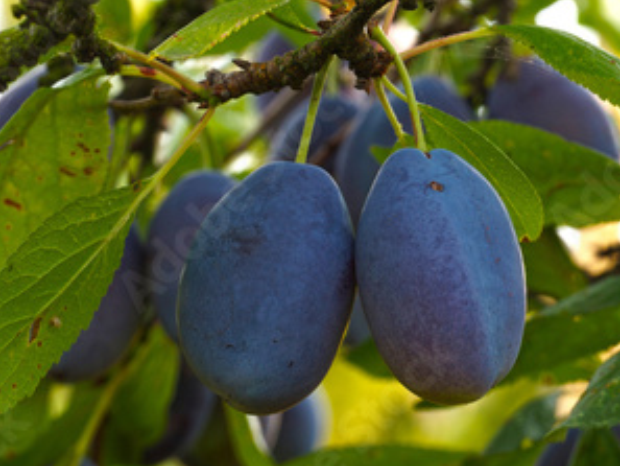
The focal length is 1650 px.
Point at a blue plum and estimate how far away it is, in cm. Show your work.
Pixel: (441, 276)
Edges: (414, 149), (464, 402)
Size in the image = √((464 − 414)² + (402 − 149)²) = 258 px
Physical size ≈ 4.5 cm
Distance = focal length × physical size / size in the image = 1650 × 4.5 / 258 = 28.8 cm
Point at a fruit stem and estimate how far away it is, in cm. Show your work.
Pixel: (406, 84)
Edges: (378, 26), (426, 149)
Size in the image = √((426 − 378)² + (149 − 26)²) = 132 px
Physical size ≈ 2.5 cm
Distance = focal length × physical size / size in the image = 1650 × 2.5 / 132 = 31.2 cm
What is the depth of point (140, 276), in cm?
40.7
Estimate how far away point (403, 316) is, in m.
0.29
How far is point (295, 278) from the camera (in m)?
0.30
